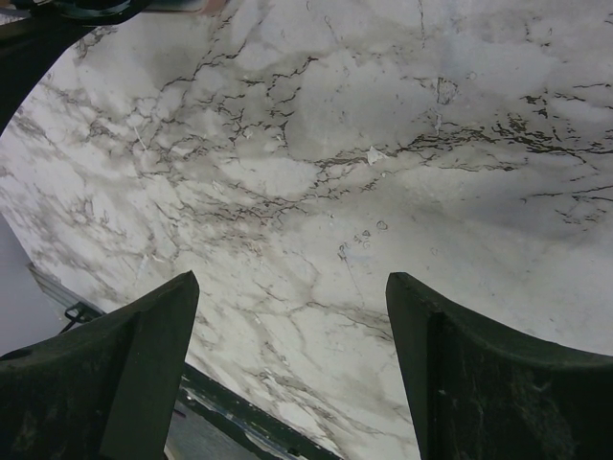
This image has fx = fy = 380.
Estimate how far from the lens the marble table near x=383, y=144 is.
about 17.1 centimetres
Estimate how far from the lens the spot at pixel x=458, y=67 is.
about 13.8 centimetres
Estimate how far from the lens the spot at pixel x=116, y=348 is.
about 8.5 centimetres
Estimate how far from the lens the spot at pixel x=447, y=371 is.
about 8.9 centimetres
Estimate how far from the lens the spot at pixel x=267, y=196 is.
about 23.4 centimetres
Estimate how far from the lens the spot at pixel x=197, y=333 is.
about 41.1 centimetres
